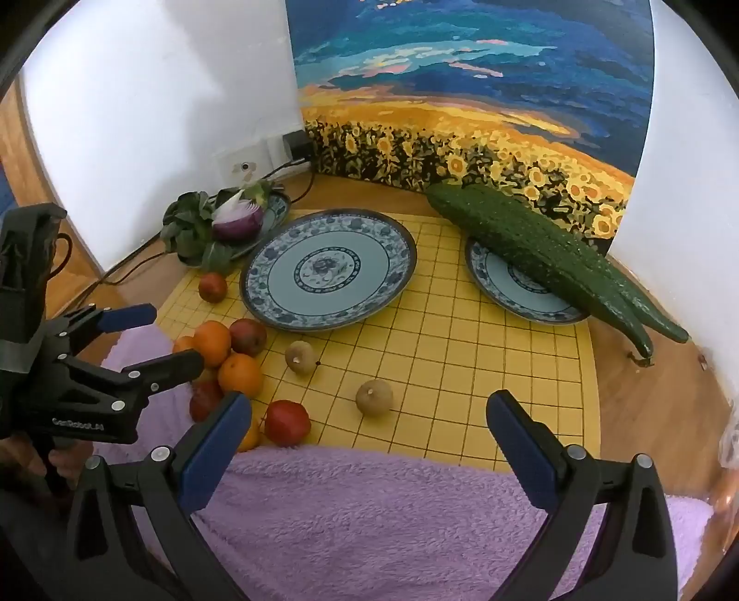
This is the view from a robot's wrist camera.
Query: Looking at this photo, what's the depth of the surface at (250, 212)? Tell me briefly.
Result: 11.5 in or so.
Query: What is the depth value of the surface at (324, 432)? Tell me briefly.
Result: Approximately 7.1 in.
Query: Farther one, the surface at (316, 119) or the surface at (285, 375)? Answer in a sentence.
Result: The surface at (316, 119) is further away.
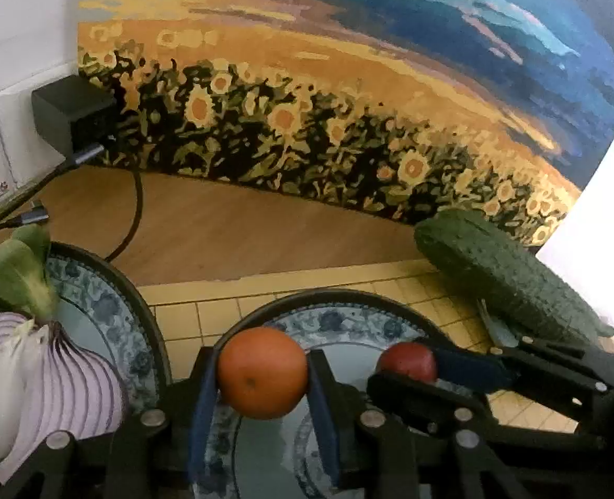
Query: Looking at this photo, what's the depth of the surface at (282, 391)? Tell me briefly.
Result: 4.0 in or so.
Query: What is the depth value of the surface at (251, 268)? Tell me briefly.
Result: Approximately 8.0 in.
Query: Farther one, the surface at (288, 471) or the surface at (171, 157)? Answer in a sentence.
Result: The surface at (171, 157) is further away.
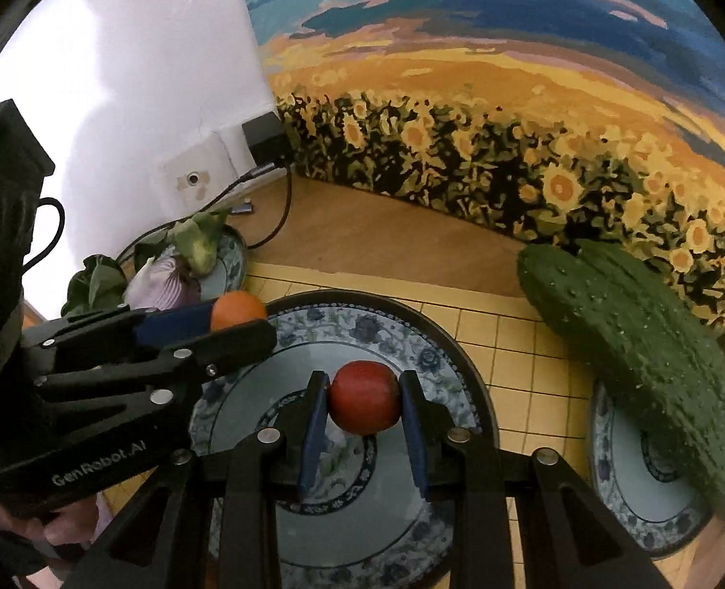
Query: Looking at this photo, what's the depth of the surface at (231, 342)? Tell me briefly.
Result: 4.3 in or so.
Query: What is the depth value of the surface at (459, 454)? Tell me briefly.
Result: Approximately 2.7 in.
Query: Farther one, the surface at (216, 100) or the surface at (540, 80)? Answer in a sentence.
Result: The surface at (216, 100) is further away.
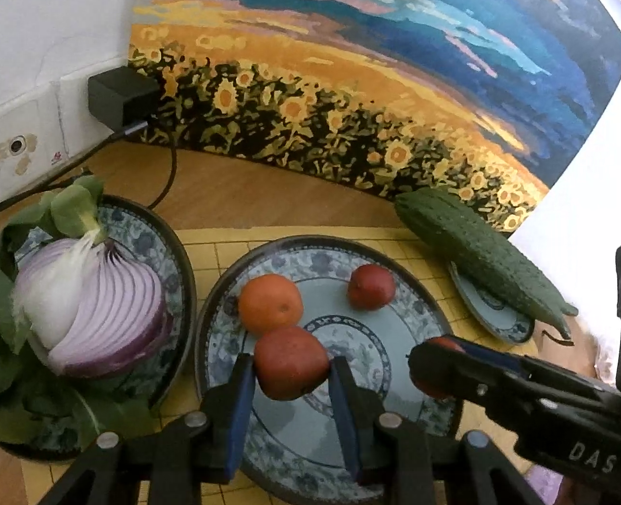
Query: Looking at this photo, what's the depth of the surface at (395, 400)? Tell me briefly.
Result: 6.4 in or so.
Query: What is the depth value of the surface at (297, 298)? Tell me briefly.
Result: Approximately 6.1 in.
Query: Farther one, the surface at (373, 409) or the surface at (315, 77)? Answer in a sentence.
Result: The surface at (315, 77) is further away.
